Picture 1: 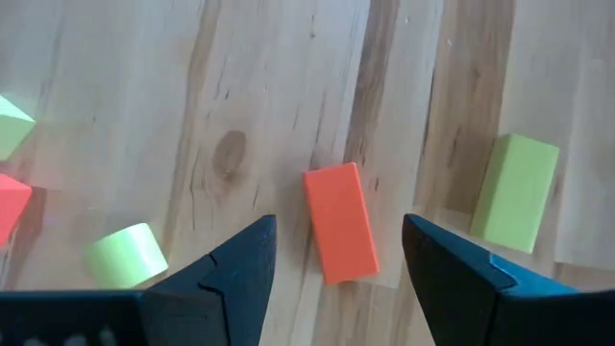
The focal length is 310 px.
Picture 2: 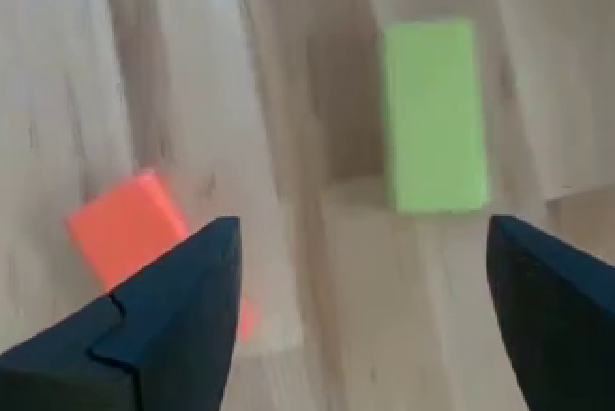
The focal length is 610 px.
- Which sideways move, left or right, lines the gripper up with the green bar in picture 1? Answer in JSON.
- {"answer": "left"}
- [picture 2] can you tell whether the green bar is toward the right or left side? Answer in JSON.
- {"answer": "right"}
